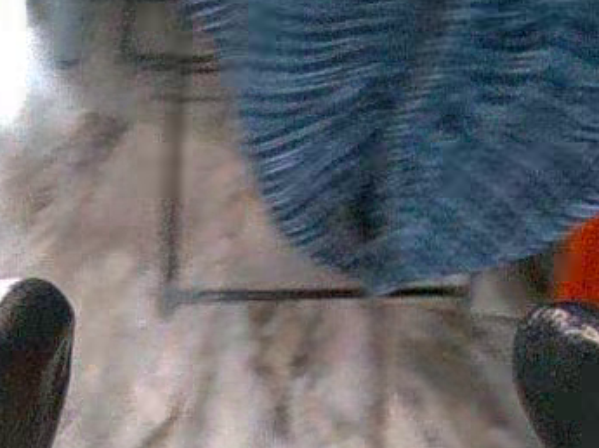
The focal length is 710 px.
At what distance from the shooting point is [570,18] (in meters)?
0.509

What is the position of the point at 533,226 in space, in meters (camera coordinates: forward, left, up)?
(0.610, -0.197, -0.003)

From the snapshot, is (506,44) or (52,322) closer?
(52,322)

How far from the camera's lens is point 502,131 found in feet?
1.855

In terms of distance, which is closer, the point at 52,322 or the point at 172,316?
the point at 52,322

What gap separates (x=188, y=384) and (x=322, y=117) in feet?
1.768

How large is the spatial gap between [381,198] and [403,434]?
0.528 m

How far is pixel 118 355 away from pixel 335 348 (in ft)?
1.114

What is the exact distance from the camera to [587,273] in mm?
910

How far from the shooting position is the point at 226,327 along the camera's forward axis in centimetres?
109.4

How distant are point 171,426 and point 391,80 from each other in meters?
0.586

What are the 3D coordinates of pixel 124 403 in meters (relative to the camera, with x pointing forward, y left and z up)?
(0.942, 0.240, -0.247)

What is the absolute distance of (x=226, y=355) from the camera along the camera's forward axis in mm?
1052

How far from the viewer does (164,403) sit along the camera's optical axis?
37.70 inches

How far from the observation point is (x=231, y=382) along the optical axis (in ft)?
3.324

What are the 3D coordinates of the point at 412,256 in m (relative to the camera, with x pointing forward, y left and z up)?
(0.642, -0.101, -0.030)

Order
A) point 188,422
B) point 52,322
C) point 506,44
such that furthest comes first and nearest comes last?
1. point 188,422
2. point 506,44
3. point 52,322

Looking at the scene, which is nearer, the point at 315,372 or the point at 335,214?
the point at 335,214

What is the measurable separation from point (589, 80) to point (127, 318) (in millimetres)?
750

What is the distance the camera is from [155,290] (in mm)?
1120

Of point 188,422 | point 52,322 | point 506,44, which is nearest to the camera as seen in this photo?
point 52,322

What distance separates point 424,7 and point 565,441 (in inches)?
19.08

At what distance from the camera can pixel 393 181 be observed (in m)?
0.595
